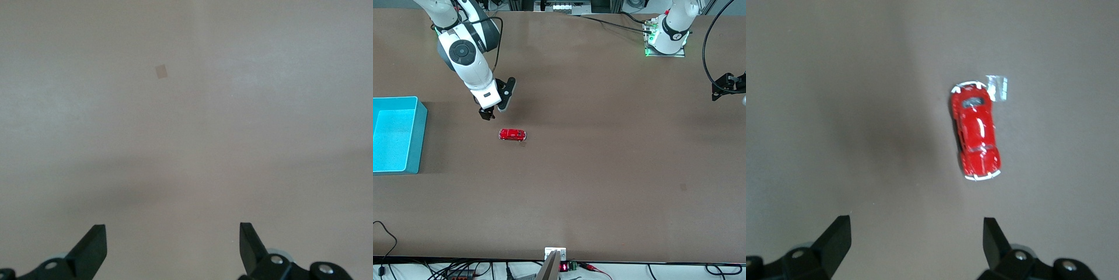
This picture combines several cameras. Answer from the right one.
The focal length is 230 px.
<question>Say the depth of the small pale tape scrap at (998,87). No need to be exact.</question>
<answer>About 277 mm.</answer>
<question>How far is the point at (992,35) from the small pale tape scrap at (998,87)? No need to be exact.</question>
<answer>About 62 mm.</answer>
<question>What's the distance to the point at (998,158) from the camera position? No need to be exact.</question>
<answer>About 271 mm.</answer>
<question>Estimate depth: the point at (1017,162). No need to be exact.</question>
<answer>About 288 mm.</answer>
<question>distance from camera to the point at (992,35)? No need to be exact.</question>
<answer>About 269 mm.</answer>
